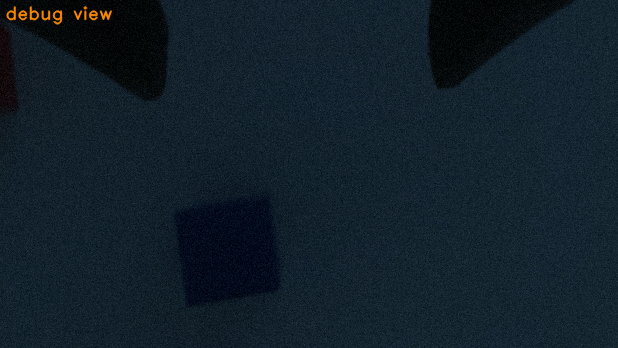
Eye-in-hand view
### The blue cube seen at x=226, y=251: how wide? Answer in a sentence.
I'd say 4.9 centimeters.

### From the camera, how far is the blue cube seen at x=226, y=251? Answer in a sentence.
It's roughly 22.5 centimeters from the lens.

